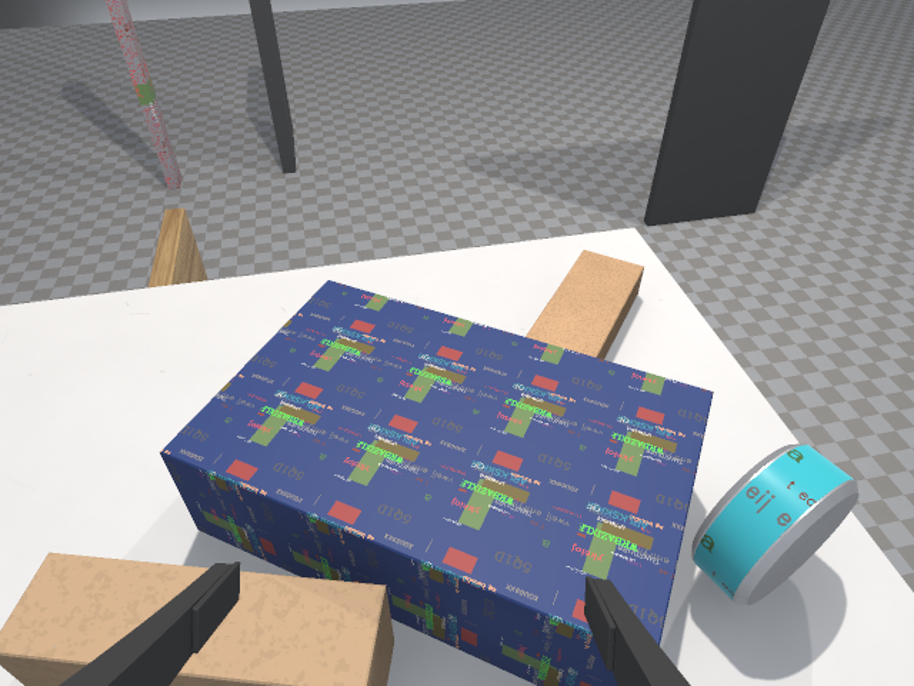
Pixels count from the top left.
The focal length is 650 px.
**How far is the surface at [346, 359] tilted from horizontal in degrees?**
0°

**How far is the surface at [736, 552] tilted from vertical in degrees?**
21°

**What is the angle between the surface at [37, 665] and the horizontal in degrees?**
89°

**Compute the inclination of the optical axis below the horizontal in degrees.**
43°

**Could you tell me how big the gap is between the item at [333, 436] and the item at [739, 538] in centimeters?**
0.9 cm

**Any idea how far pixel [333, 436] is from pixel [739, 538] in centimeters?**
20.3 cm

